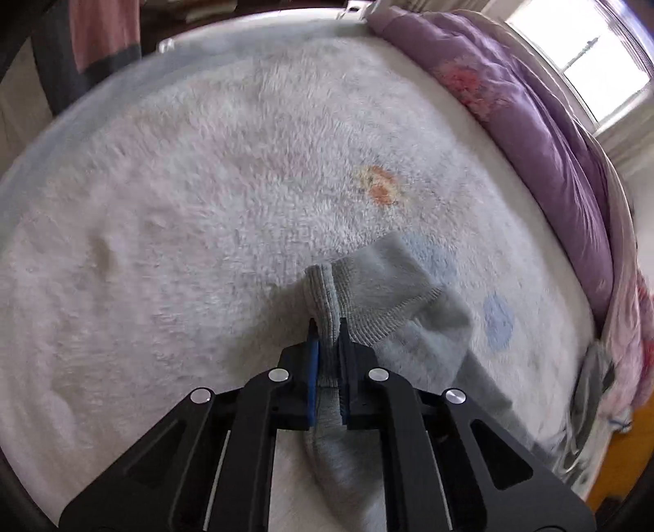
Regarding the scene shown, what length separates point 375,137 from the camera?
15.5 centimetres

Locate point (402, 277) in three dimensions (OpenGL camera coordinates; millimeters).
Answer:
(39, -7, -126)

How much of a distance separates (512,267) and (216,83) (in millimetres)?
270

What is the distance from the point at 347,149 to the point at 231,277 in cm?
10.2

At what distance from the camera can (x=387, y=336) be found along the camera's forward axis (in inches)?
4.51

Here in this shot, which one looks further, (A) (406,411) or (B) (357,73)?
(B) (357,73)

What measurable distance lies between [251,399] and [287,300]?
0.051 m

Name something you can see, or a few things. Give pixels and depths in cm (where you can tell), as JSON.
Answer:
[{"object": "purple duvet", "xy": [552, 135]}, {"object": "sleeve", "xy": [368, 295], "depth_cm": 11.8}]

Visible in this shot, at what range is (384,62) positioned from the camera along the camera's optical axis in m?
0.202

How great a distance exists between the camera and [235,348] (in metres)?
0.095

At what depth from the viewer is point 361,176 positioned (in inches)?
5.55

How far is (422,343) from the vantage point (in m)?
0.118

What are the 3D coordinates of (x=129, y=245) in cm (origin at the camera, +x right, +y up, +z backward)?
(-9.1, 0.9, -9.0)

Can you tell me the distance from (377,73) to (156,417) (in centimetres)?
30.3

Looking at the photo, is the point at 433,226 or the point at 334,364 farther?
the point at 433,226

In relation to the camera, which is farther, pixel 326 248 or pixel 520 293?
pixel 520 293

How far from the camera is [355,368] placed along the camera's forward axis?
83 mm

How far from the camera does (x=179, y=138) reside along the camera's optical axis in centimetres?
11.0
